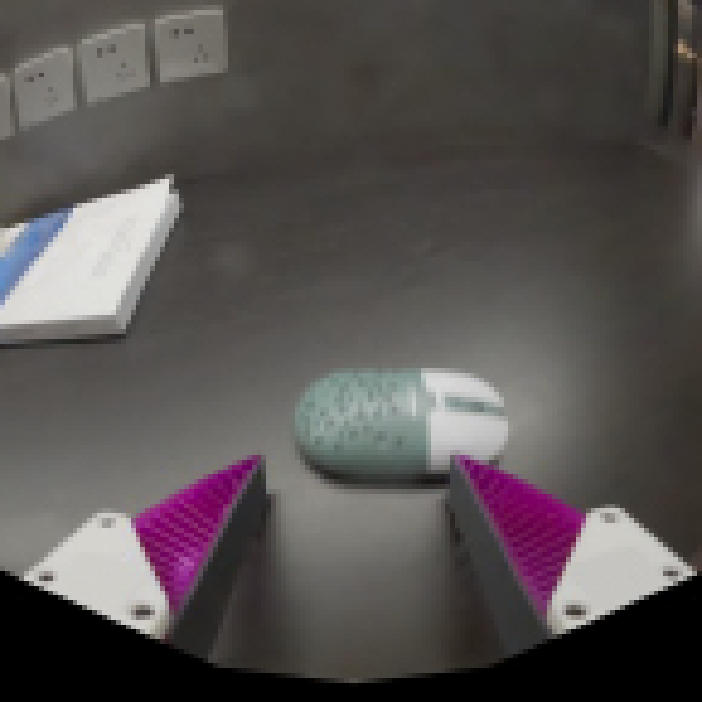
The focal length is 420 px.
Operator: Work out how far the grey table located at (394, 220) is from the camera's viewpoint. [cm]
Robot: Depth: 41.1 centimetres.
Operator: How far back from the lens is the surface at (317, 467) (cm)?
Robot: About 21.1 centimetres from the camera.
Operator: Give the depth of the book located at (16, 278) relative to the camera. [cm]
Robot: Maybe 31.1 centimetres.
Operator: Seen from the camera, which is farther off, the surface at (515, 137) or the surface at (288, 215)?
Robot: The surface at (515, 137) is the more distant one.
Operator: Figure out whether the surface at (128, 549) or the surface at (123, 36) is nearer the camera.
Robot: Going with the surface at (128, 549).
Operator: For this image, determine the depth of the surface at (597, 486). [cm]
Robot: Maybe 18.8 centimetres.
Operator: Work out how far the book located at (16, 278) is from the surface at (515, 137). [cm]
Robot: Around 75.6 centimetres, point to point.
